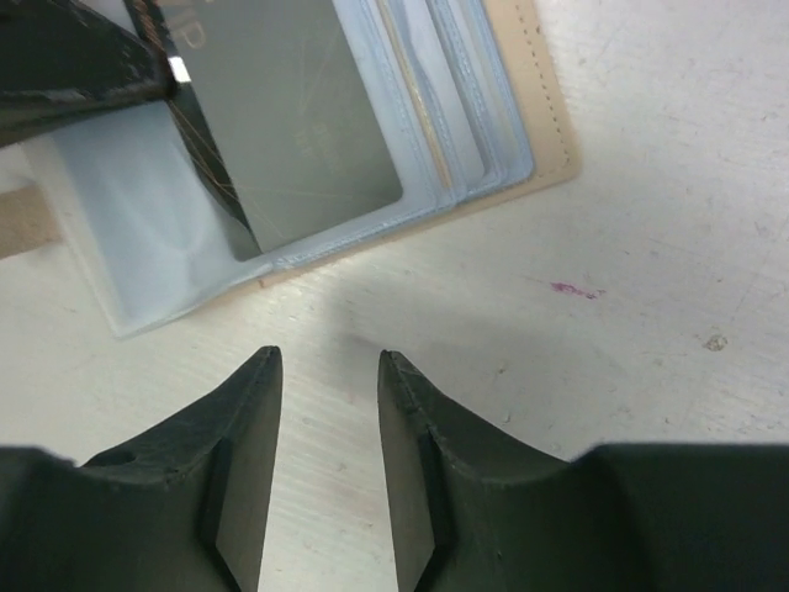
Along the viewing direction, how far away is the tan card holder @ (549, 141), in millimetres? Answer in JSON. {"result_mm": 148}
In this picture, how far from the camera is the grey credit card @ (301, 123), in millimetres? Answer in JSON. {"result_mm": 157}
Relative to the TCP, is the tan card holder @ (549, 141) off to the right? Answer in JSON. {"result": true}
